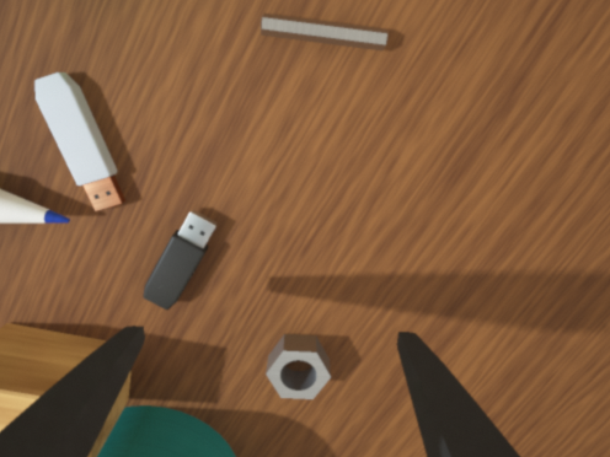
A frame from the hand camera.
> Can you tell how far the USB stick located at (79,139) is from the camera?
6.3 inches
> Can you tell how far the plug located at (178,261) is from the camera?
6.9 inches
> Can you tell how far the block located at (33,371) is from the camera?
6.8 inches
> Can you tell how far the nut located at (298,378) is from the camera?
7.9 inches
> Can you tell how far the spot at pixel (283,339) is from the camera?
7.7 inches
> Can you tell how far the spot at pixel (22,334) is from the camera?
7.5 inches
